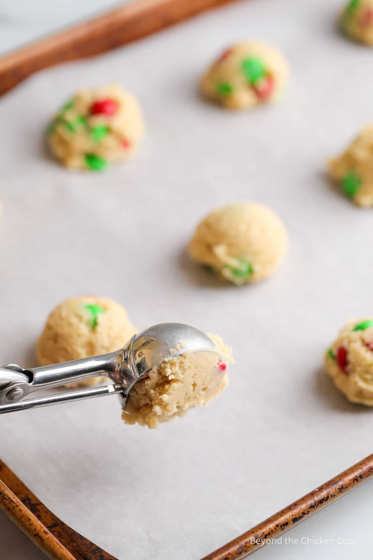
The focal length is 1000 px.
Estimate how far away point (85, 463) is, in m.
0.381
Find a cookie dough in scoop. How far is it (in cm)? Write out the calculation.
Pixel: (179, 386)
Opposite edges: (123, 419), (230, 353)
Size in the image = sqrt((230 - 123)^2 + (419 - 353)^2) = 126 px
True size ≈ 4.5 cm
Depth = focal length * true size / size in the image = 1000 * 4.5 / 126 = 35.7 cm
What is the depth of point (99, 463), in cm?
38.1
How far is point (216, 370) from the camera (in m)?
0.358
